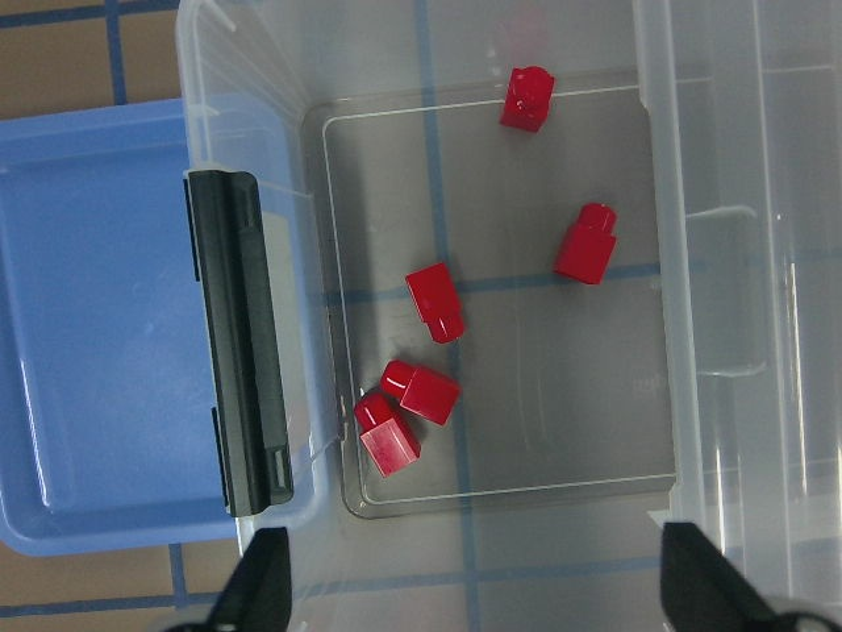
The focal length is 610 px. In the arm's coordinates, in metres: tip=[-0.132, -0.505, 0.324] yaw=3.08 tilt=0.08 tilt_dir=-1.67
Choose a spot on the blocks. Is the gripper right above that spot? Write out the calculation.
Blocks: pixel (434, 300)
Where the gripper would land: (444, 385)
Offset right in the picture: about -0.006 m
Offset up in the picture: about 0.062 m
Picture right, in the arm's axes = (cos(yaw), sin(yaw)) = (cos(3.08), sin(3.08)) = (-0.998, 0.062)
Picture up, in the arm's axes = (-sin(yaw), cos(yaw)) = (-0.062, -0.998)
Move = offset right * picture right + offset up * picture up = -0.006 * (-0.998, 0.062) + 0.062 * (-0.062, -0.998) = (0.002, -0.062) m
Target = tip + move = (-0.132, -0.505) + (0.002, -0.062) = (-0.130, -0.567) m
Length of the move = sqrt(0.002^2 + (-0.062)^2) = 0.062 m
Lined up (within 0.02 m)? 0.062 >= 0.02, so no
